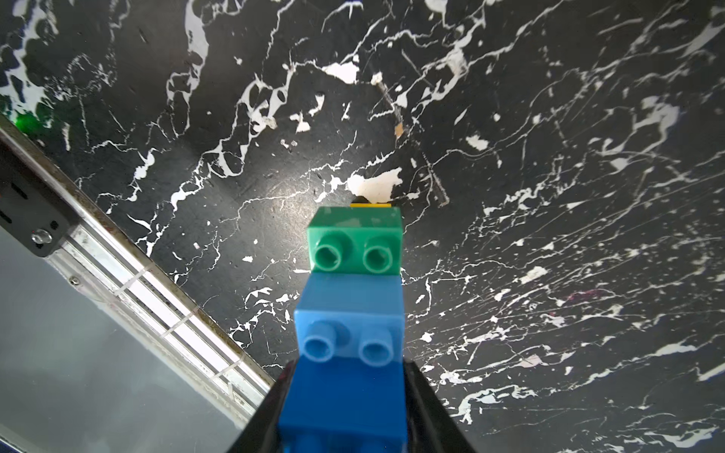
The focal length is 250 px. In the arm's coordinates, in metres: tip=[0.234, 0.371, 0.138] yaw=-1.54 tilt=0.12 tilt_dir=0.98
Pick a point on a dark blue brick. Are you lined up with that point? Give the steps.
Dark blue brick: at (345, 395)
Spot straight below the gripper: (369, 233)
Offset right in the image ~ 0.000 m
Offset up in the image ~ 0.018 m (measured parallel to the ground, though from here the point appears below the landing spot)
Image right, in the arm's axes = (cos(yaw), sin(yaw)) = (cos(-1.54), sin(-1.54)) = (0.031, -1.000)
Image up, in the arm's axes = (-sin(yaw), cos(yaw)) = (1.000, 0.031)
Move = offset right * image right + offset up * image up = 0.000 * (0.031, -1.000) + 0.018 * (1.000, 0.031) = (0.018, 0.001) m
Goal = tip + move = (0.234, 0.371) + (0.018, 0.001) = (0.252, 0.372) m
Distance to move = sqrt(0.018**2 + 0.001**2) = 0.018 m
Lined up (within 0.02 m)? 0.018 < 0.02, so yes
